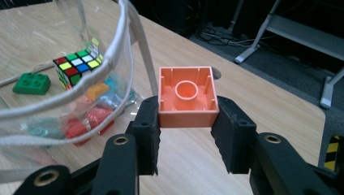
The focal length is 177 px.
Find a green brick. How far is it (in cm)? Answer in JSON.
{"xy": [32, 83], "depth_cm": 29.3}
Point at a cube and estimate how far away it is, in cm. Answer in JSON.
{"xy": [76, 68], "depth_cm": 27.8}
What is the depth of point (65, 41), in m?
0.422
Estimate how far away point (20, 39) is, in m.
0.403
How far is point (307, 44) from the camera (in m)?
1.572
